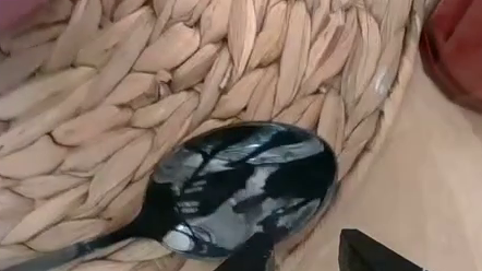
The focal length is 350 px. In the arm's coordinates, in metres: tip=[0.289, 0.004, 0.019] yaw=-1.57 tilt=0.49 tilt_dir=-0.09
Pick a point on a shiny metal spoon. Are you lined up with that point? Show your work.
Shiny metal spoon: at (242, 187)
Spot straight below the gripper: (303, 237)
Offset right in the image ≈ -0.023 m
Offset up in the image ≈ 0.017 m
Image right, in the arm's axes = (cos(yaw), sin(yaw)) = (cos(-1.57), sin(-1.57)) = (0.001, -1.000)
Image up, in the arm's axes = (-sin(yaw), cos(yaw)) = (1.000, 0.001)
Move = offset right × image right + offset up × image up = -0.023 × (0.001, -1.000) + 0.017 × (1.000, 0.001) = (0.017, 0.023) m
Target = tip + move = (0.289, 0.004) + (0.017, 0.023) = (0.306, 0.027) m
Length of the move = √(0.017² + 0.023²) = 0.029 m
Lined up (within 0.02 m)? 0.029 ≥ 0.02, so no
